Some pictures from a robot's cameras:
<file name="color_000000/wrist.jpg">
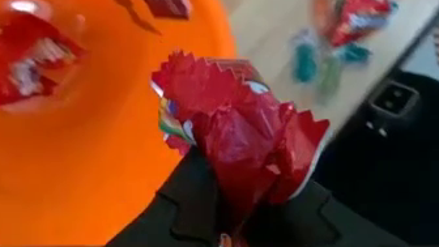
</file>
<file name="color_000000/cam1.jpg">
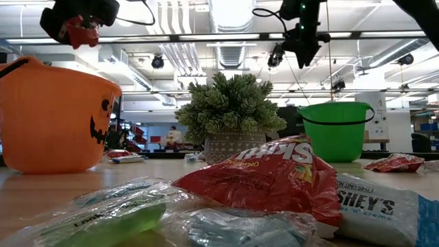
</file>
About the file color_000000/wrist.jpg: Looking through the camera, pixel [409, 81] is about 22 in away.
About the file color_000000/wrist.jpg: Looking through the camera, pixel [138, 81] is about 11 in away.
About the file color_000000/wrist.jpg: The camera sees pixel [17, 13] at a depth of 10 in.
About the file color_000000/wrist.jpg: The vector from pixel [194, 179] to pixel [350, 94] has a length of 19 in.
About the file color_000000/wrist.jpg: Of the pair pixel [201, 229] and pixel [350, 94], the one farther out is pixel [350, 94].
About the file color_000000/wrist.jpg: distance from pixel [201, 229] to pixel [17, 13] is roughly 10 in
